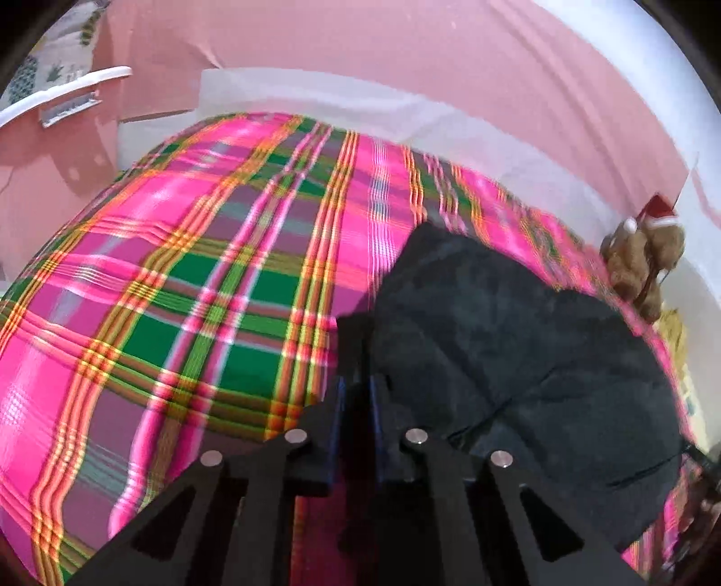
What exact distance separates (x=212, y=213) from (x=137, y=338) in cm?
16.4

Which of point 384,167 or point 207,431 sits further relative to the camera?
point 384,167

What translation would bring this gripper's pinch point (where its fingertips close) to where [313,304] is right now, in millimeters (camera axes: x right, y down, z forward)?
(-34, -39, 90)

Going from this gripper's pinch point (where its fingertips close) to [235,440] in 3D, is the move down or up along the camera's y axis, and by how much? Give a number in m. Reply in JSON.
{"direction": "down", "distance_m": 0.040}

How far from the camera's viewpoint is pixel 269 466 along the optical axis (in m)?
0.062

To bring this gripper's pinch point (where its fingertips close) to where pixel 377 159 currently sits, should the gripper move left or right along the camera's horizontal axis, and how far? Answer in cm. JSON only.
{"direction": "right", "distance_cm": 4.2}

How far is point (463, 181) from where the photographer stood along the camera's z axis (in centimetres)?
56.8

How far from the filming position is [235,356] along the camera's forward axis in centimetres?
16.9

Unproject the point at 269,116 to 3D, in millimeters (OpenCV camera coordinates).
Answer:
(-209, -463, 522)

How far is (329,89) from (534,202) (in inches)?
26.33

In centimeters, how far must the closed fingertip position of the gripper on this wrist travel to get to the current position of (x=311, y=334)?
7.9

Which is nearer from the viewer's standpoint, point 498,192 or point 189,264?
point 189,264

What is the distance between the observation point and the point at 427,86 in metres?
0.498

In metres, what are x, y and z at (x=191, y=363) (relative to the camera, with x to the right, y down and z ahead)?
(-0.106, 0.035, 0.153)

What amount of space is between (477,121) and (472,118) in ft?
0.059

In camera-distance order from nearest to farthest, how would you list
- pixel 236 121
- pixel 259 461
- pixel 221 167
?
pixel 259 461 → pixel 221 167 → pixel 236 121

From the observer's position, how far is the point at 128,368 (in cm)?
13.2

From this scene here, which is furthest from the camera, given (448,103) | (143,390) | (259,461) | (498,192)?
(498,192)

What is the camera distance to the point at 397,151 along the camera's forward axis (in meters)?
0.556

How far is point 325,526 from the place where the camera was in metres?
0.114

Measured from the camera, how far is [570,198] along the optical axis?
0.634 meters

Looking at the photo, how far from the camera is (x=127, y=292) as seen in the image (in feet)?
0.535

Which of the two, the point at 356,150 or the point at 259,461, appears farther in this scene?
the point at 356,150

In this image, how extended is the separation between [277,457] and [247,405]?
0.097 metres

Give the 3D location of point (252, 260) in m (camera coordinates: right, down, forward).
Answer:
(-0.092, -0.043, 0.232)

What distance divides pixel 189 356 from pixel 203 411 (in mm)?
39

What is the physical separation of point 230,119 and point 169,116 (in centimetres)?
32.8
